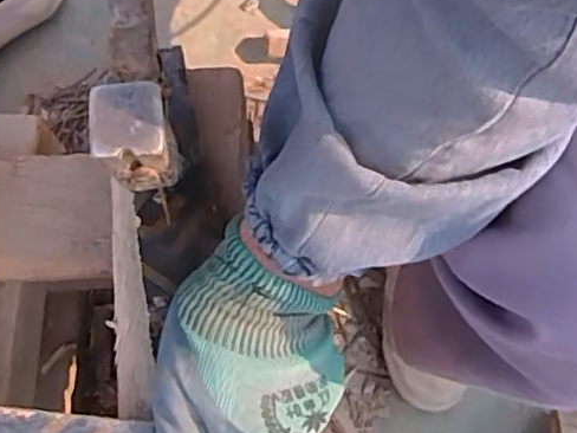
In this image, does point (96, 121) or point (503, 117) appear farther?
point (96, 121)

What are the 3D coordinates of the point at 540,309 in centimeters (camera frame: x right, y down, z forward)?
(9.3, 3.4, 28.2)

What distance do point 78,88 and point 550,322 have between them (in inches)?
22.37

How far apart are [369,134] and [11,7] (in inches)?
20.66

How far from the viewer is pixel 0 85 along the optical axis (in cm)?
70.6

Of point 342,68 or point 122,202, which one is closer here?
point 342,68

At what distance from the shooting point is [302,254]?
1.025 feet

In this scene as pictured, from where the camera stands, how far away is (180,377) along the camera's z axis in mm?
347

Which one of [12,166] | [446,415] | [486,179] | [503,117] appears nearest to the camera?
[503,117]

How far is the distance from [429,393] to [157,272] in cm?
37.2

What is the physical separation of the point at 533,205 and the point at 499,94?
0.069 m

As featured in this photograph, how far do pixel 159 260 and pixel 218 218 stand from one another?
43mm

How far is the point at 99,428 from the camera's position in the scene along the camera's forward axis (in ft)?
1.214

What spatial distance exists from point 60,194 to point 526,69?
354 mm

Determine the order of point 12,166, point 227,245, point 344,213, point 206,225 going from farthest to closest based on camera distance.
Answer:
point 12,166, point 206,225, point 227,245, point 344,213

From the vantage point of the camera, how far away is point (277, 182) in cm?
30.4

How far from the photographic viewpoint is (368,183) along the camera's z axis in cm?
26.6

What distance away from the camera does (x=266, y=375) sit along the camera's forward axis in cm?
35.4

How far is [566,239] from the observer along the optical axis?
0.274m

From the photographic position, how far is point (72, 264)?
48.6cm

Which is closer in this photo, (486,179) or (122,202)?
(486,179)

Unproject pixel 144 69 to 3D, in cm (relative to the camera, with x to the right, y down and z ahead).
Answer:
(-6.8, -7.0, 32.7)

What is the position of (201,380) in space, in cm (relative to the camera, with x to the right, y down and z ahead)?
(-4.2, 7.8, 34.4)
